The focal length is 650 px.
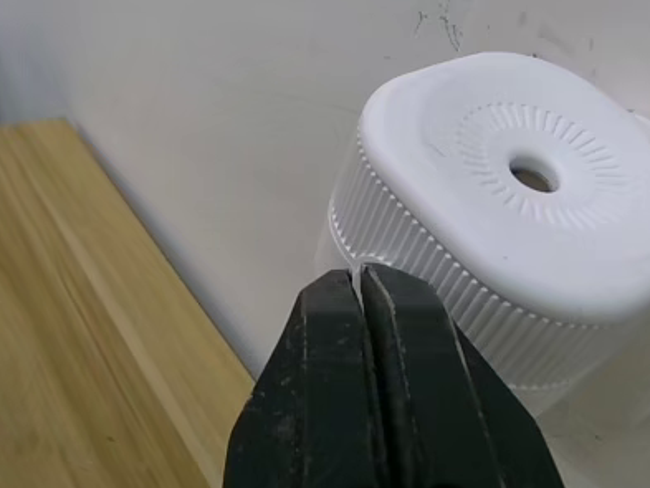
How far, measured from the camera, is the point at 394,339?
2.91 inches

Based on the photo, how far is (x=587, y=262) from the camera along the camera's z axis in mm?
96

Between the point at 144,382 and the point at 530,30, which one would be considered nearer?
the point at 530,30

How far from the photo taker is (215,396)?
36.1 cm

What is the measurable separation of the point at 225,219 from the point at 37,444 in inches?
5.94

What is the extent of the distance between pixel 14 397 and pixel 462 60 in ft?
1.027

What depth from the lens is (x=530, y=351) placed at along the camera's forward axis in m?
0.097

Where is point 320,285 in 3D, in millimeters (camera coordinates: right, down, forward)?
(-1, 6, 96)

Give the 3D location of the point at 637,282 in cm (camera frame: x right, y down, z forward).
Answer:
(4.6, 0.6, 9.5)

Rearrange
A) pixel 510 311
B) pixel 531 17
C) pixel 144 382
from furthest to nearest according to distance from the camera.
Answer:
pixel 144 382 → pixel 531 17 → pixel 510 311

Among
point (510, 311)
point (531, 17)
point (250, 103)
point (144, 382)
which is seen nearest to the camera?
point (510, 311)

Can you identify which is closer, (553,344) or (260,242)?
(553,344)

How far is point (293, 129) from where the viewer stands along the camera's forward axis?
0.279m

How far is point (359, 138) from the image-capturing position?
0.353 ft

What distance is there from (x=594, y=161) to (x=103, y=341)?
0.326 metres

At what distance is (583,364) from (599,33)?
0.228ft

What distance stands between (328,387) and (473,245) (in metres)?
0.037

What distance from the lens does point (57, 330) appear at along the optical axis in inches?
14.90

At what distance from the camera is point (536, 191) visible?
106 mm

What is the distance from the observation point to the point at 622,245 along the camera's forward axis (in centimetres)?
10.0

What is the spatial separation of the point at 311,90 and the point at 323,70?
1.3 centimetres

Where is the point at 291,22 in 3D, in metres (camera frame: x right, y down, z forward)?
(-0.013, -0.090, 0.258)

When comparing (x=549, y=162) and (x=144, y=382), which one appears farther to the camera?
(x=144, y=382)
